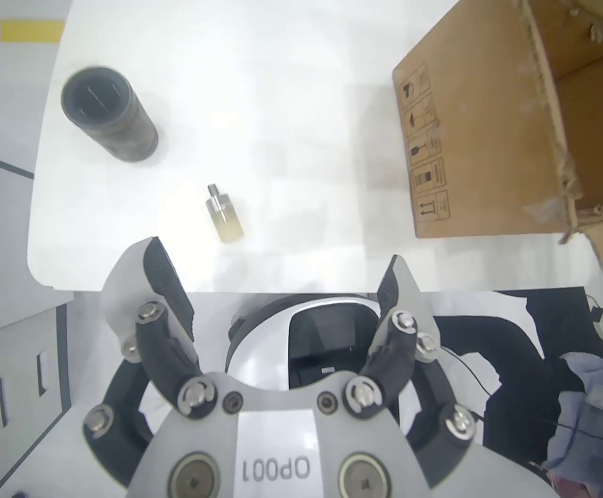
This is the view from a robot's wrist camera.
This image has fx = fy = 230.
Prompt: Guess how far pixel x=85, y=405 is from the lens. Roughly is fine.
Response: The picture puts pixel x=85, y=405 at a depth of 719 mm.

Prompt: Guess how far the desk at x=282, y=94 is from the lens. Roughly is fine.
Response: The picture puts the desk at x=282, y=94 at a depth of 262 mm.

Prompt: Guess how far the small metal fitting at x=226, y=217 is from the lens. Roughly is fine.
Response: The picture puts the small metal fitting at x=226, y=217 at a depth of 229 mm.

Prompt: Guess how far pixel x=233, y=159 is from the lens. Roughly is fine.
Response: The picture puts pixel x=233, y=159 at a depth of 248 mm.

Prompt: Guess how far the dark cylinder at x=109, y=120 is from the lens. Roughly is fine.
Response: The picture puts the dark cylinder at x=109, y=120 at a depth of 156 mm.

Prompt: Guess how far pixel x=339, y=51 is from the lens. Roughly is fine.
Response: The picture puts pixel x=339, y=51 at a depth of 282 mm.

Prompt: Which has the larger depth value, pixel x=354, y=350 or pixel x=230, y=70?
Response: Of the pair pixel x=354, y=350 and pixel x=230, y=70, the one farther out is pixel x=354, y=350.

